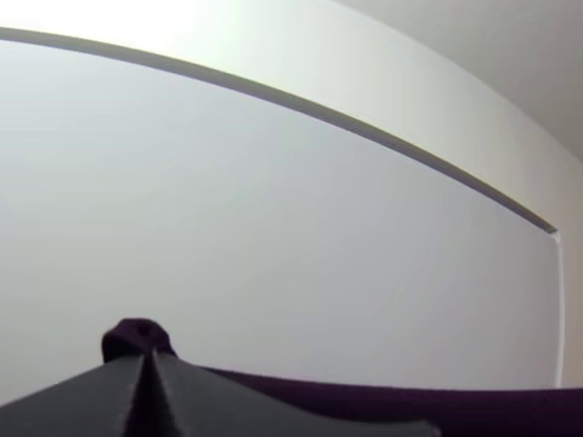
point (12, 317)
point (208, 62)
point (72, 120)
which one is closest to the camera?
point (12, 317)

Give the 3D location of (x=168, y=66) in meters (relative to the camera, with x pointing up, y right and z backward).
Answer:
(0.298, -0.220, -0.747)

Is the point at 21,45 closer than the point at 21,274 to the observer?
No

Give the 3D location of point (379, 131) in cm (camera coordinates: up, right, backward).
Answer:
(18.2, 19.6, -87.7)

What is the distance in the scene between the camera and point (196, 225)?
675 millimetres

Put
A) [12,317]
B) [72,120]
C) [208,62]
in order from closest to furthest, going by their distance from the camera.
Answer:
[12,317] → [72,120] → [208,62]

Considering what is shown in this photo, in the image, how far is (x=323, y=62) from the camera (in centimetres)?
88.8

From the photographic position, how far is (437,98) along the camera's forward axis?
101.9cm

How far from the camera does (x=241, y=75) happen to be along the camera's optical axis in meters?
0.789

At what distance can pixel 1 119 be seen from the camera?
590 mm

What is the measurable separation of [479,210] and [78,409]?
104.9 cm

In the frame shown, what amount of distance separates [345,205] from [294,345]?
27.7 cm

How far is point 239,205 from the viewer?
0.715 meters

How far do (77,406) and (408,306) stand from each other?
80.4 centimetres

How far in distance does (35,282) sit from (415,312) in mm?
697

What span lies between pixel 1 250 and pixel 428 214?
2.717 feet

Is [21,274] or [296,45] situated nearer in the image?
[21,274]

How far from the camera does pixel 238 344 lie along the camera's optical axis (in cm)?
65.0

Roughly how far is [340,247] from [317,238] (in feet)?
0.161

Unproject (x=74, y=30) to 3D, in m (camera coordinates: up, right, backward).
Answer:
(0.384, -0.393, -0.686)

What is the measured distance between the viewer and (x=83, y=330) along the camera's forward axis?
1.831 ft

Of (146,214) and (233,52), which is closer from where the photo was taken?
(146,214)

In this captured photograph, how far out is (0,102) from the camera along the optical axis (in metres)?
0.598
